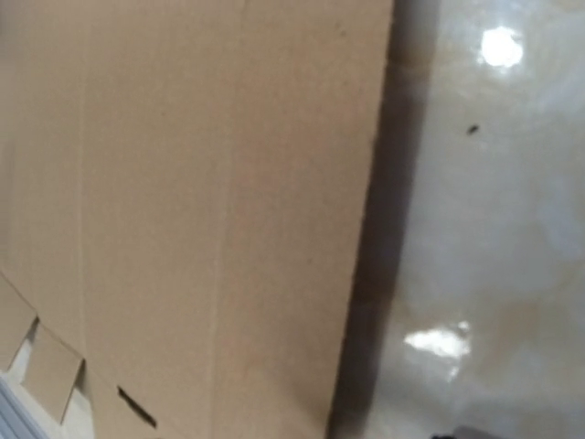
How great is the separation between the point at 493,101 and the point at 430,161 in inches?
0.68

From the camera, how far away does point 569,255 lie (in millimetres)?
77

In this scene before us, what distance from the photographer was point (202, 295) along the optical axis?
13.9 cm

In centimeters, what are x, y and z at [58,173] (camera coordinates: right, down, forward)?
(-10.3, -2.1, 19.6)

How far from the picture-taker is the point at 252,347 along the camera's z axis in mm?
126

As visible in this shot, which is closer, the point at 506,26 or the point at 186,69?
the point at 506,26

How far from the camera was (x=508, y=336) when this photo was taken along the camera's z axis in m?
0.09

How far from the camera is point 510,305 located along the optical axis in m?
0.09

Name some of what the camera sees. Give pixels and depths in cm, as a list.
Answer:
- blank [201,201]: 13.4 cm

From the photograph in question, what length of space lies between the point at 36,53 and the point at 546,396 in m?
0.24

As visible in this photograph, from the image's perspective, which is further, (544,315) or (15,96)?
(15,96)

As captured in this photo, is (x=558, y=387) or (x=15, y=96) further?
(x=15, y=96)

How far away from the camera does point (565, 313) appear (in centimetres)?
7.9

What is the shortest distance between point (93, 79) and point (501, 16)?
0.479ft

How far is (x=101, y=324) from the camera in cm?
18.5

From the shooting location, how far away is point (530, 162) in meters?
0.08

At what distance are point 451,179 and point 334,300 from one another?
0.123 feet

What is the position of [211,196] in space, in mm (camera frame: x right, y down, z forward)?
(-22, -7, 131)
